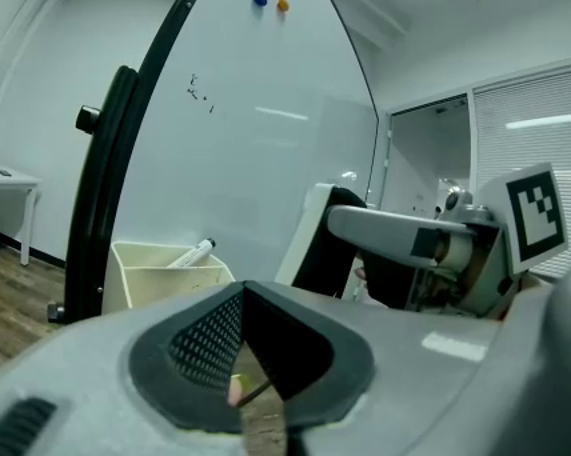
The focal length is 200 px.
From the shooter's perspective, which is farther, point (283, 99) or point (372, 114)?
point (372, 114)

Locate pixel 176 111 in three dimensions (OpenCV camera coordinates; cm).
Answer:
(-11.3, -12.3, 16.9)

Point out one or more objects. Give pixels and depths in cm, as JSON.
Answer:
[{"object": "cream box", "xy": [156, 272], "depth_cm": 15.8}]

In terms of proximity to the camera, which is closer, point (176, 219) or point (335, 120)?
point (176, 219)

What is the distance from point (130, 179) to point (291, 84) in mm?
329

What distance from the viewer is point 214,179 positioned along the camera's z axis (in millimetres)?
242

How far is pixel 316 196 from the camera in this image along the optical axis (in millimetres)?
163

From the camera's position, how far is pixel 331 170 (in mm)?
590

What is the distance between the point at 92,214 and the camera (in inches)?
4.95

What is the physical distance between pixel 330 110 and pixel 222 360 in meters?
0.578

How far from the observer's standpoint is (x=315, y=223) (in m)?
0.159

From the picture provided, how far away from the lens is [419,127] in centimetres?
212.7

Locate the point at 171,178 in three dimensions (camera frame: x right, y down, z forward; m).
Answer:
(-0.124, -0.052, 0.191)

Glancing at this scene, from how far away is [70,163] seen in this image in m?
0.936

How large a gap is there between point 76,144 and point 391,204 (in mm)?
3270

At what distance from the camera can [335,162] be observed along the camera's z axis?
0.606 meters

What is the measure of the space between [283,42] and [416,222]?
0.364 meters

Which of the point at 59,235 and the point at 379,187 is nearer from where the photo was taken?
the point at 59,235
